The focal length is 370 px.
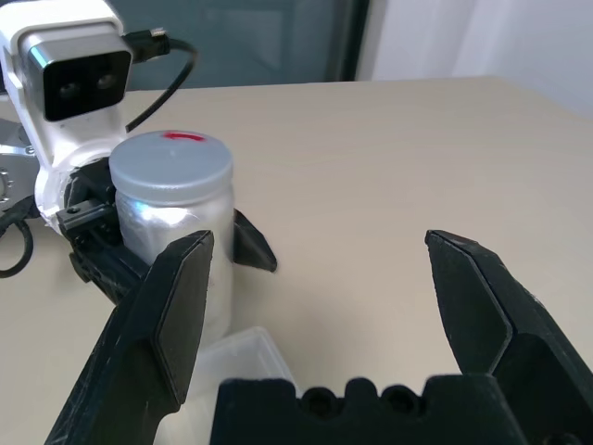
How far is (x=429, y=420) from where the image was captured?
0.056 meters

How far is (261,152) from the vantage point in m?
0.514

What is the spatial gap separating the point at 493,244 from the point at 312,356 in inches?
9.42

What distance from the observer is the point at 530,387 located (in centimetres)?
7.4

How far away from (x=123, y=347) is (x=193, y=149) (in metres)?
0.115

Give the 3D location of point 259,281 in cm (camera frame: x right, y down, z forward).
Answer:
(-2.8, 5.2, 32.2)

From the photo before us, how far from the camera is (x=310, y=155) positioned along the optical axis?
0.517 m

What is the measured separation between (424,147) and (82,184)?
49.8cm

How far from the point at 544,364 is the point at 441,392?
0.088 feet

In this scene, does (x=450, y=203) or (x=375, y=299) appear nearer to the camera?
(x=375, y=299)

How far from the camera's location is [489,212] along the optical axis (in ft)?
1.409

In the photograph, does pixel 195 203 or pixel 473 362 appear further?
pixel 195 203

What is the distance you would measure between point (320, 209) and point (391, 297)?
136mm

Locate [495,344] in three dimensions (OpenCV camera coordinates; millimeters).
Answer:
(45, 27, 80)

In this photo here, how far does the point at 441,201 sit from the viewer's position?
1.454 ft

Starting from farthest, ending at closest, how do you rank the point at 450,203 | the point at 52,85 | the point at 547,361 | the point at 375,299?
1. the point at 450,203
2. the point at 375,299
3. the point at 52,85
4. the point at 547,361

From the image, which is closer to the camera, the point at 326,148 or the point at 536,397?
the point at 536,397

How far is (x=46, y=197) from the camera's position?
0.187 meters

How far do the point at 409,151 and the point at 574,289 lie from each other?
28.4 cm

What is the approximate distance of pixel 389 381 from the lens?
25.5 cm

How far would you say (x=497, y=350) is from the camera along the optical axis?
0.259 feet

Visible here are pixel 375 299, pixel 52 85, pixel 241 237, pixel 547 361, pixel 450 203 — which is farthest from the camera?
pixel 450 203

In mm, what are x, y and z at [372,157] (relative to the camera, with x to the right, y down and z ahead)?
(117, -93, 527)
